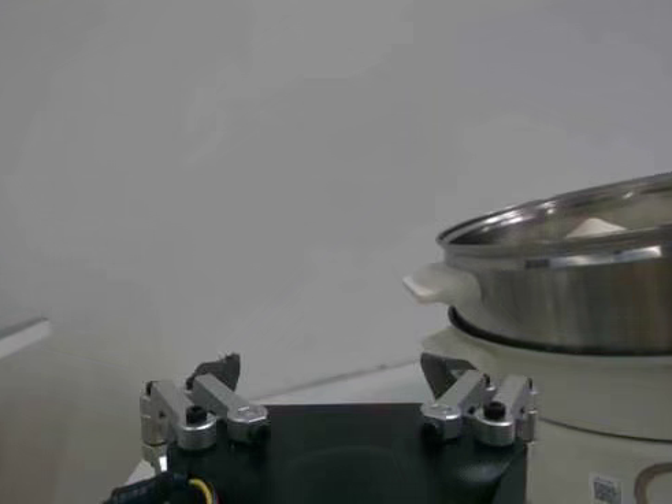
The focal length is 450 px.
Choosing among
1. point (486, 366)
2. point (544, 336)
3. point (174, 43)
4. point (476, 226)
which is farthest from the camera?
point (174, 43)

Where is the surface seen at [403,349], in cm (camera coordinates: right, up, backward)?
(10.4, -15.3, -71.3)

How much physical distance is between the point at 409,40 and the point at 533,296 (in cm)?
49.2

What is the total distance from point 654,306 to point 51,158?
731 mm

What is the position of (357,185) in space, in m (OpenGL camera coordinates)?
(0.031, 0.098, -0.674)

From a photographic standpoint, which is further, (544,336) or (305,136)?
(305,136)

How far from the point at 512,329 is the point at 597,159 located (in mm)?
498

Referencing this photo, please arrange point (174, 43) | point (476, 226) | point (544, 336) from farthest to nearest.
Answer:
1. point (174, 43)
2. point (476, 226)
3. point (544, 336)

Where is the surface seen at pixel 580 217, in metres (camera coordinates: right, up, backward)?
(0.256, 0.036, -0.486)

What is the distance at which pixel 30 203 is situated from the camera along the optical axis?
0.646 meters

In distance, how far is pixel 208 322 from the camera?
68.6 centimetres

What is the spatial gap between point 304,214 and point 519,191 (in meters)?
0.323

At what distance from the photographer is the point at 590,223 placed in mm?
437

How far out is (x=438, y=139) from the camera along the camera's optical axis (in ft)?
2.209

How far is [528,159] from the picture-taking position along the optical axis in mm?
684

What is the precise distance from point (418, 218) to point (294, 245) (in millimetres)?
190

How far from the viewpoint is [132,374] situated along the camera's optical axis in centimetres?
68.9

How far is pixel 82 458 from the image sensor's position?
27.64 inches

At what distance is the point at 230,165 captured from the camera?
65.8cm

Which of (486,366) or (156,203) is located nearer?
(486,366)

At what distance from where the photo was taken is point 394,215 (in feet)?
2.242

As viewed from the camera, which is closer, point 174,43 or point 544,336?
point 544,336
